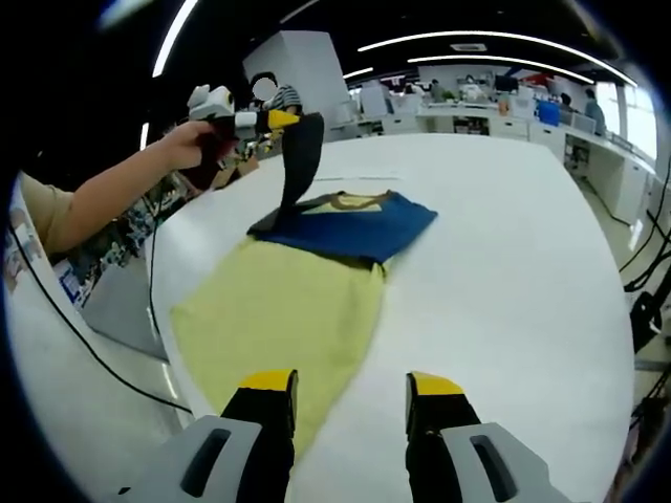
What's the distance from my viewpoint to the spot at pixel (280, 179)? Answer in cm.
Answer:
75.3cm
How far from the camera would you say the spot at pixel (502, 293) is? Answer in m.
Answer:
0.172m
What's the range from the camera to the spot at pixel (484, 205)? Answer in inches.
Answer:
11.5in
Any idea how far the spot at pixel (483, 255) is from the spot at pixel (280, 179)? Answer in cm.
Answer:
73.5cm
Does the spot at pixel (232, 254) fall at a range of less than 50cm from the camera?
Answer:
yes
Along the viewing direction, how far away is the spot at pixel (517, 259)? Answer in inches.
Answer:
7.6in
